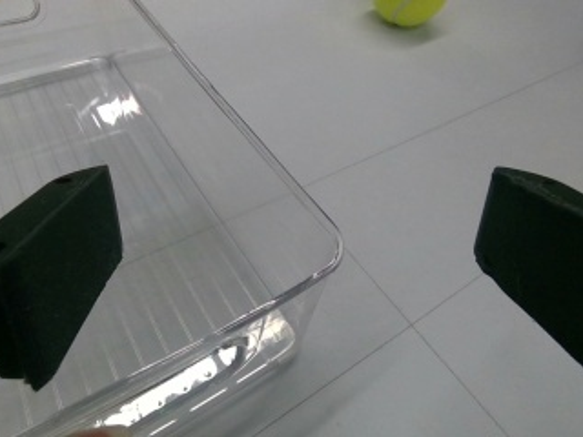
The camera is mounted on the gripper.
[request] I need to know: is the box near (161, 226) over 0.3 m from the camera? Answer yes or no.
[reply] no
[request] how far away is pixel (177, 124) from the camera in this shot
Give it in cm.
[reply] 24.6 cm
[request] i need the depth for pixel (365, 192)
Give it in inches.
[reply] 9.0 in
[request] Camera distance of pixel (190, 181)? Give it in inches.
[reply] 8.5 in
